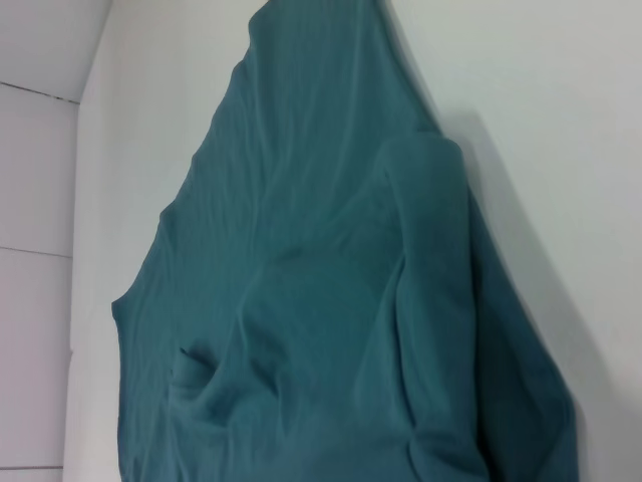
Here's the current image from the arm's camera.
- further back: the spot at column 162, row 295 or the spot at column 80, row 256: the spot at column 80, row 256
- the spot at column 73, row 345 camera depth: 994 millimetres
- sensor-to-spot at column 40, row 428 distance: 961 millimetres
